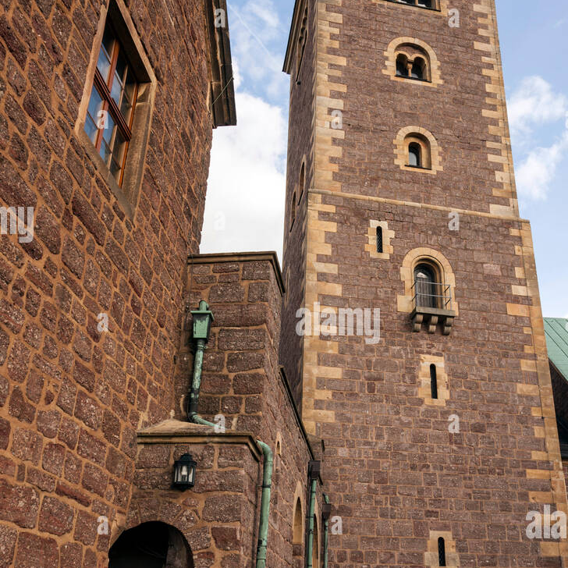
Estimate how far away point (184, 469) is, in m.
5.648
